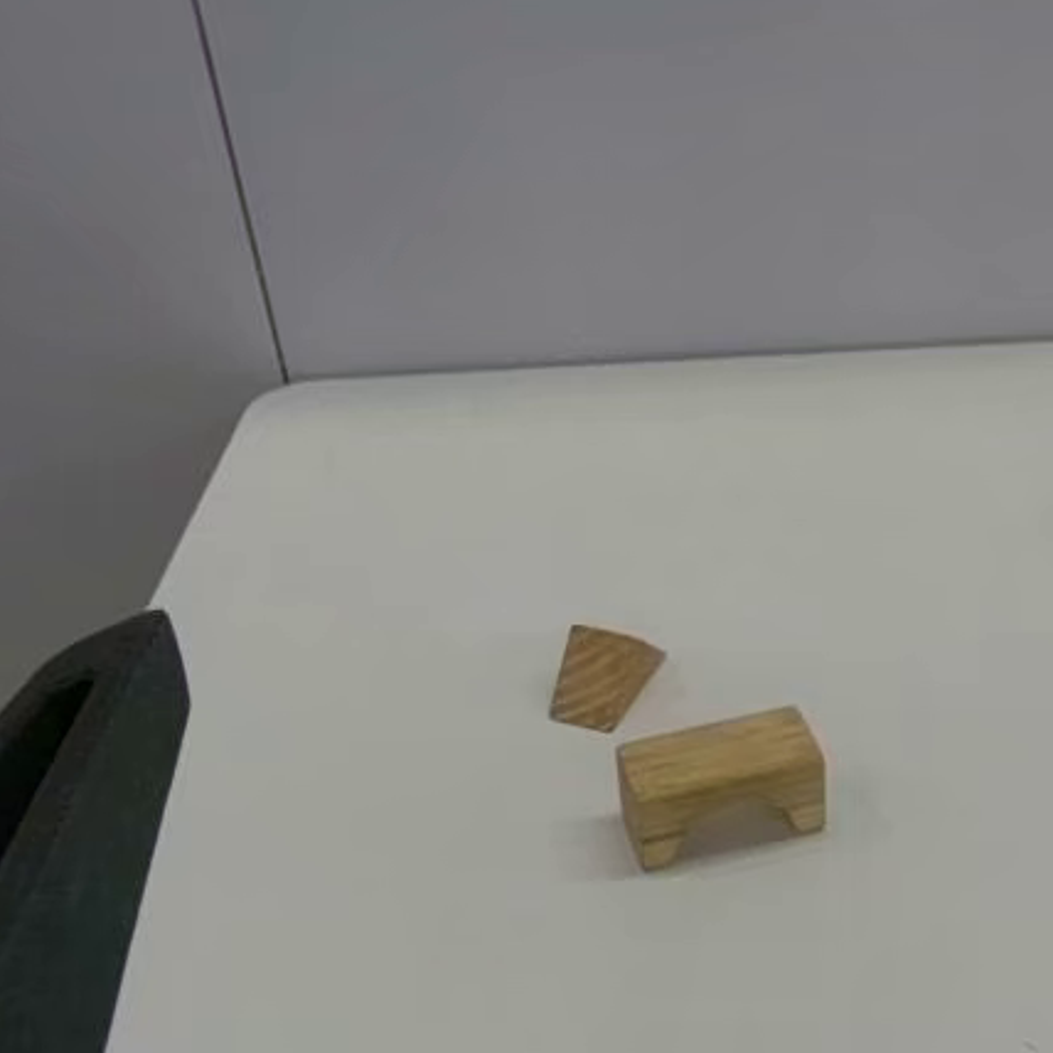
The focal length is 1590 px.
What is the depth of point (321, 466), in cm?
70.5
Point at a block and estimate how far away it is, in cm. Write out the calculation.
Position in the image: (734, 761)
Edges: (623, 809), (822, 764)
Size in pixels = √((822 - 623)² + (809 - 764)²) = 204 px
Real size ≈ 6.2 cm
Depth = focal length × real size / size in pixels = 1590 × 6.2 / 204 = 48.3 cm
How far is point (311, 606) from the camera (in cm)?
61.8
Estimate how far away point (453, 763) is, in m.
0.540
